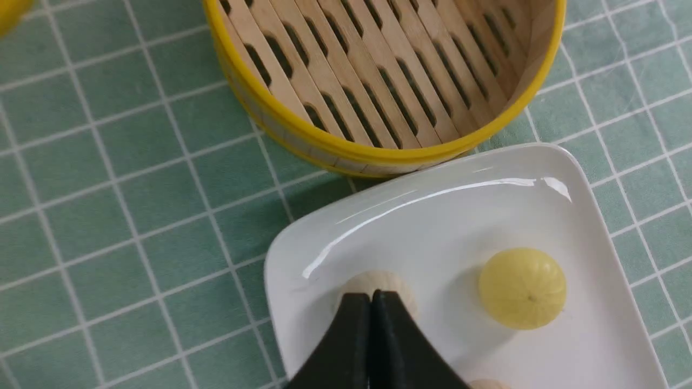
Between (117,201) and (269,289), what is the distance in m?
0.12

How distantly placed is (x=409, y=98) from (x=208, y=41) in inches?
5.69

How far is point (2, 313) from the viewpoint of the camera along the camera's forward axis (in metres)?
0.30

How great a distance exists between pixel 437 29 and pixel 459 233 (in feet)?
0.46

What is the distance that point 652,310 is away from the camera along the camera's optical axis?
0.37 m

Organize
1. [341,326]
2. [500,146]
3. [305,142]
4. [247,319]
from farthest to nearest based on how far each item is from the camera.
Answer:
[500,146] → [247,319] → [305,142] → [341,326]

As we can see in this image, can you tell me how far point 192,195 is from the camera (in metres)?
0.33

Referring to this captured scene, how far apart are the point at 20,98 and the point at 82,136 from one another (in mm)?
45

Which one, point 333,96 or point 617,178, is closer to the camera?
point 333,96

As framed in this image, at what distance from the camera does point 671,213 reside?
38.2 cm

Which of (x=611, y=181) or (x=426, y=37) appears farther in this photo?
(x=611, y=181)

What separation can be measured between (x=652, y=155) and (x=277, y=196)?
0.967 feet

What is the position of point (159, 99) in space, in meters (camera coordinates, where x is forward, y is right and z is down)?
(0.330, -0.127, -0.068)

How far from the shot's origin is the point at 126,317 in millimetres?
312

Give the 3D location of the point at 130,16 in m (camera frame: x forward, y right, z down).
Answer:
(0.332, -0.147, -0.125)

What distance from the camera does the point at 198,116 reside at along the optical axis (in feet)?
1.09

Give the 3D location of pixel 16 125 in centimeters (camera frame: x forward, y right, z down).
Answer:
(31.4, -21.3, -4.8)

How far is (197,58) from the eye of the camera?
1.104 ft

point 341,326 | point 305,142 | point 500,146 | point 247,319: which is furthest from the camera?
point 500,146

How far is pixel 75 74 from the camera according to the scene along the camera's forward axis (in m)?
0.32

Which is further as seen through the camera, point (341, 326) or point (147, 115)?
point (147, 115)

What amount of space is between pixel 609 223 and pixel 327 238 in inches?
8.63

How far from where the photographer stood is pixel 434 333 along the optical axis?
0.33 m
